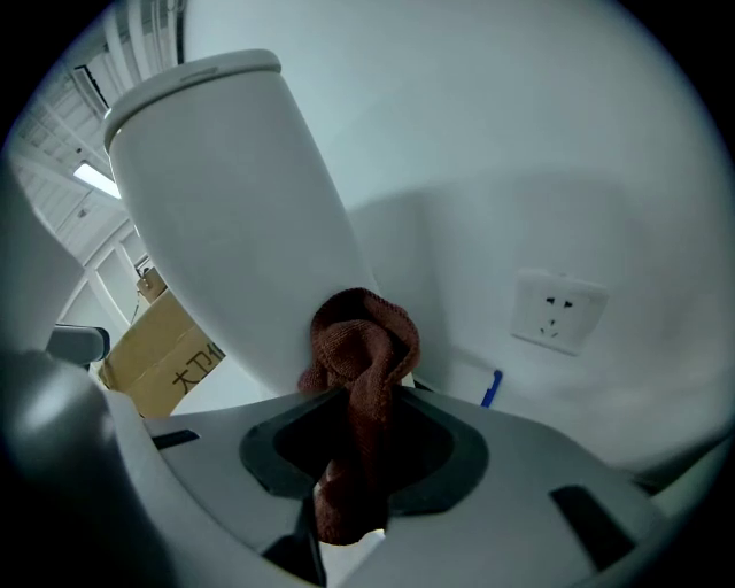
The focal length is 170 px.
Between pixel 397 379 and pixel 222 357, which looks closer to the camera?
pixel 397 379

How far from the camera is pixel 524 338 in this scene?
155mm

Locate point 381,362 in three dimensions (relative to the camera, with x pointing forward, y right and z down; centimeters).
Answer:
(9.2, 0.8, 3.6)

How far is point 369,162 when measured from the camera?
0.172 m

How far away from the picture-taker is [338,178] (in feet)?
0.726

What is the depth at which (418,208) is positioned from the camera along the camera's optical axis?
169mm

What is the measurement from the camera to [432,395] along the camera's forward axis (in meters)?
0.083

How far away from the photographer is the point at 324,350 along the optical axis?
0.104 m

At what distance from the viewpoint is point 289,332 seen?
107 millimetres

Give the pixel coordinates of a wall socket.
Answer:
(557, 309)

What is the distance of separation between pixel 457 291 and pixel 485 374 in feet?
0.538

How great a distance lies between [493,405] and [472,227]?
33.9 centimetres

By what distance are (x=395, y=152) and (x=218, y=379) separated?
0.506 m

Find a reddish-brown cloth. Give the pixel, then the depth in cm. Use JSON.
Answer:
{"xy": [361, 346], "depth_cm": 10.2}

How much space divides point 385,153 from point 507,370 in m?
0.319

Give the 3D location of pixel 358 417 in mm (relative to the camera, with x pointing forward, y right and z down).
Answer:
(83, -5, 66)

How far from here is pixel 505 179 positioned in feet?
0.314

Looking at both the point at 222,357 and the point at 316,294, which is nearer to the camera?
the point at 316,294

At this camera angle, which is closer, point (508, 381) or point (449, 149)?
point (449, 149)
